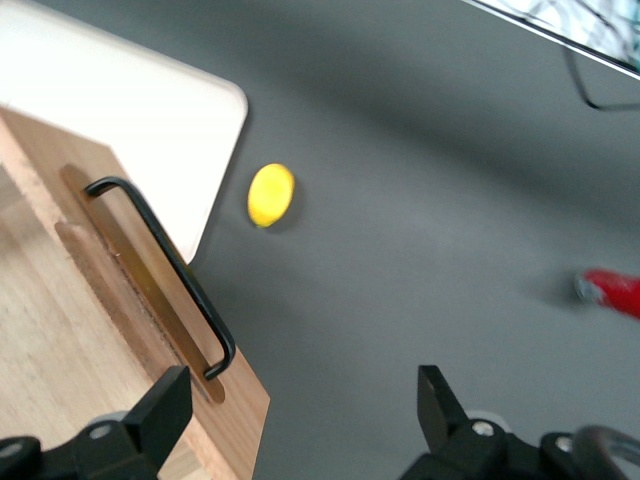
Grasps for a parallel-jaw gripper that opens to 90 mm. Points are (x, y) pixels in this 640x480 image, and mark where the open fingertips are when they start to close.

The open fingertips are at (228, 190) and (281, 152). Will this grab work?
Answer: No

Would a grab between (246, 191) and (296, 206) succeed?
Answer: Yes

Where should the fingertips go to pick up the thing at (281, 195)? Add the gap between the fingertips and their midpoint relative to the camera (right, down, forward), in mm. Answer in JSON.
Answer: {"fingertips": [[245, 190], [299, 201]], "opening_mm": 75, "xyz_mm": [-72, -61, 532]}

